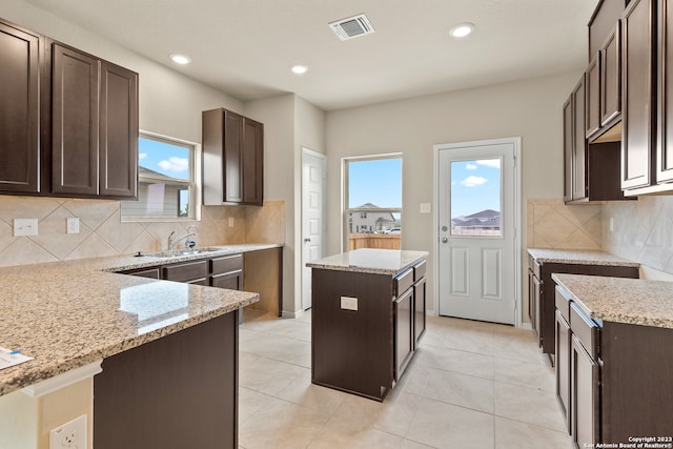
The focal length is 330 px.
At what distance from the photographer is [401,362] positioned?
238cm

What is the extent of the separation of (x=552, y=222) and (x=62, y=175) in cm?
438

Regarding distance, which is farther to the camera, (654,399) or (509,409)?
(509,409)

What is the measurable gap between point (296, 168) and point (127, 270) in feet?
7.35

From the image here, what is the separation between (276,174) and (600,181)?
3.27 meters

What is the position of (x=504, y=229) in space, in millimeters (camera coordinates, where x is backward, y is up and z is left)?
(-3787, -60, -1915)

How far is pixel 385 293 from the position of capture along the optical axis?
2186 millimetres

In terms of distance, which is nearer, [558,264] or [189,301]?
[189,301]

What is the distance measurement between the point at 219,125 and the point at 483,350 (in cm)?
355

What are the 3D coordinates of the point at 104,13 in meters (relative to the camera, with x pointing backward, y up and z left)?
(-2.48, 1.58, 1.74)

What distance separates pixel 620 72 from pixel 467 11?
46.4 inches

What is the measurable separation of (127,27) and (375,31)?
2.01 m

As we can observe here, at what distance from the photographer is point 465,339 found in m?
3.34

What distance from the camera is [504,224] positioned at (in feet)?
12.4

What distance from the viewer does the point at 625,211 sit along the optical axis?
277 cm

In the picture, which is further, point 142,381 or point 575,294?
point 575,294

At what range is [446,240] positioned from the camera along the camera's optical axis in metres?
4.03

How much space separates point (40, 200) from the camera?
2447 millimetres

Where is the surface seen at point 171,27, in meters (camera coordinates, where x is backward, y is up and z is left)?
(-2.68, 1.59, 1.33)

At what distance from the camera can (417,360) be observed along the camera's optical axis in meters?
2.84

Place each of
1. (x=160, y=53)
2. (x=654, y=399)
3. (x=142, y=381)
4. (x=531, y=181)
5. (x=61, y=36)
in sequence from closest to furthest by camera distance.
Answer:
(x=142, y=381) < (x=654, y=399) < (x=61, y=36) < (x=160, y=53) < (x=531, y=181)

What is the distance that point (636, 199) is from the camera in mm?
2479

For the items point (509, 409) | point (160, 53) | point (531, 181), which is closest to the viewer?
point (509, 409)
